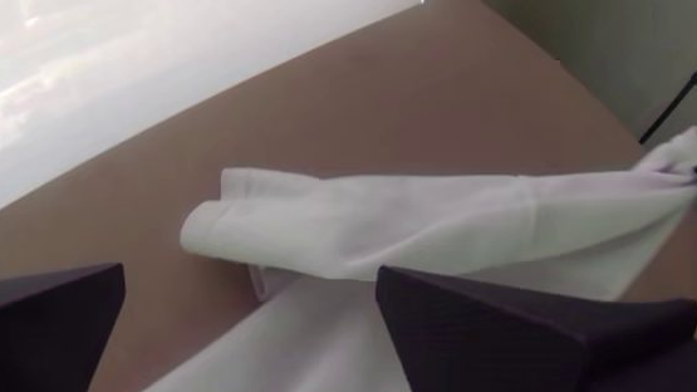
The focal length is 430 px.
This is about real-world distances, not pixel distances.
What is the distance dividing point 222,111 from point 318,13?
1.574 feet

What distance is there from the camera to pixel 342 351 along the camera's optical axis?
0.838 ft

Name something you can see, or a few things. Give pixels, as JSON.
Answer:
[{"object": "t-shirt", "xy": [379, 221]}]

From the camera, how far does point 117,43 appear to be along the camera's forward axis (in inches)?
19.25

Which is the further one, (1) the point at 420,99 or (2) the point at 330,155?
(1) the point at 420,99

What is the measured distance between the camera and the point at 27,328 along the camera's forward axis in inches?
2.19

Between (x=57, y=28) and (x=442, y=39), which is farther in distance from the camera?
(x=442, y=39)

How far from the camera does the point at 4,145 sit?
45.0cm

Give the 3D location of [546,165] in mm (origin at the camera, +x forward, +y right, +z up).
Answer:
(451, 226, 30)

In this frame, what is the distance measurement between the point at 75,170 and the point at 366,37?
344mm

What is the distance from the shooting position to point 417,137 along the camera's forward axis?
0.411m

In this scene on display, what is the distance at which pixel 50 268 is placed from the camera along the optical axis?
24.7 centimetres

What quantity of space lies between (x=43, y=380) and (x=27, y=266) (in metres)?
0.248

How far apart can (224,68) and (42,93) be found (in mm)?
318

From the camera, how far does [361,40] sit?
0.473 meters

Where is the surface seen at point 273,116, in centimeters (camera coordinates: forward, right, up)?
(37.6, -6.6, 7.1)

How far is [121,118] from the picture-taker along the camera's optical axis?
1.954 feet

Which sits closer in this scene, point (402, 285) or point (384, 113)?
point (402, 285)
